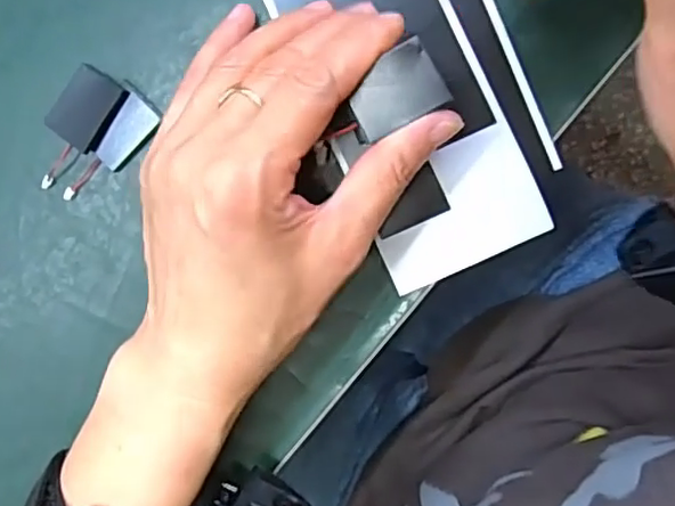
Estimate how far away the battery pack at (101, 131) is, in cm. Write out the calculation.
Opposite edges: (114, 78), (42, 189)
Actual size ≈ 5.5 cm
Size in pixels = sqrt((114 - 42)^2 + (189 - 78)^2) = 132 px
Focal length ≈ 690 px
Distance from the camera = focal length * actual size / size in pixels = 690 * 5.5 / 132 = 28.8 cm
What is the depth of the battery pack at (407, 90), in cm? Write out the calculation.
Opposite edges: (351, 112), (436, 67)
Actual size ≈ 3.3 cm
Size in pixels = sqrt((436 - 351)^2 + (112 - 67)^2) = 96 px
Distance from the camera = focal length * actual size / size in pixels = 690 * 3.3 / 96 = 23.7 cm
